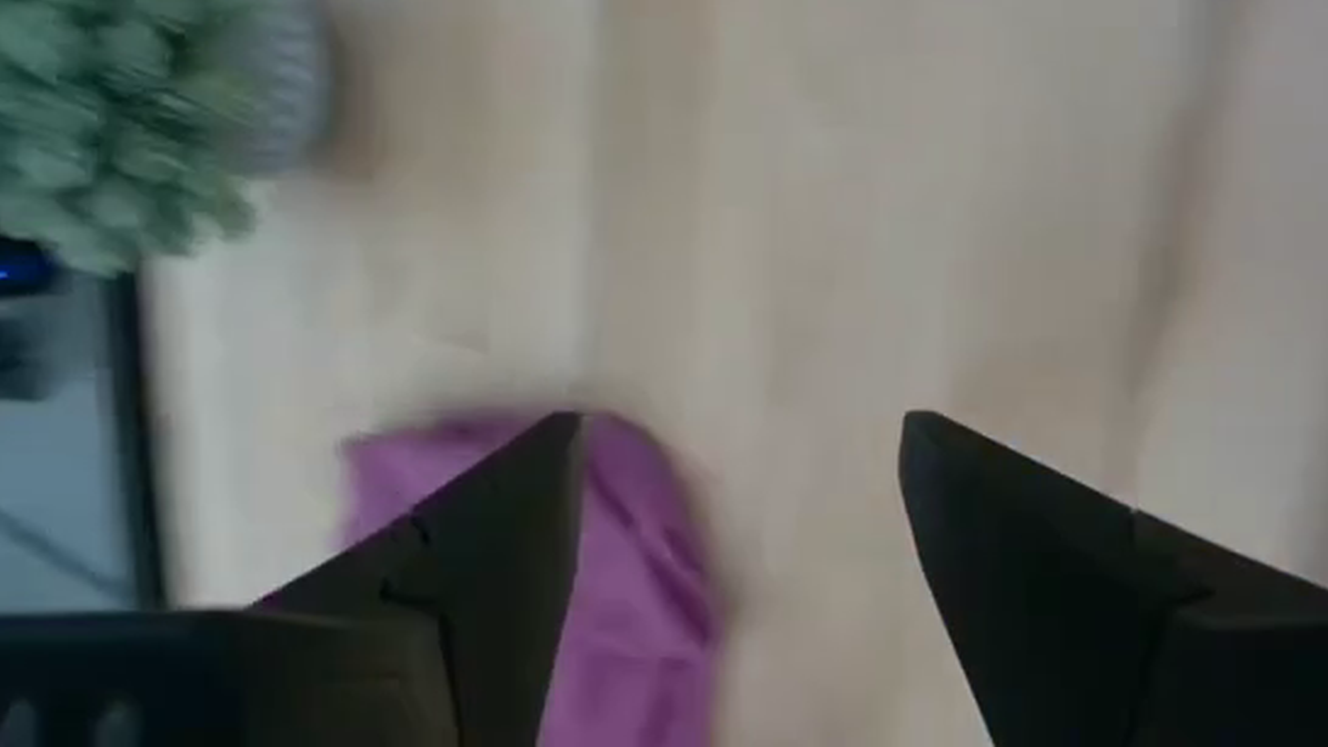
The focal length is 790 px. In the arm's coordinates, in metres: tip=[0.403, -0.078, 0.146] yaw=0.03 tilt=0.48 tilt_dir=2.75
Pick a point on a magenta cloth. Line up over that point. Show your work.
Magenta cloth: pixel (631, 699)
Where the gripper would land: (926, 306)
Offset right in the picture: about -0.102 m
Offset up in the picture: about -0.157 m
Picture right, in the arm's axes = (cos(yaw), sin(yaw)) = (cos(0.03), sin(0.03)) = (1.000, 0.030)
Picture up, in the arm's axes = (-sin(yaw), cos(yaw)) = (-0.030, 1.000)
Move = offset right * picture right + offset up * picture up = -0.102 * (1.000, 0.030) + (-0.157) * (-0.030, 1.000) = (-0.097, -0.160) m
Goal = tip + move = (0.403, -0.078) + (-0.097, -0.160) = (0.306, -0.238) m
Length of the move = sqrt((-0.097)^2 + (-0.160)^2) = 0.187 m
Lined up before the move (within 0.02 m)? 0.187 >= 0.02, so no
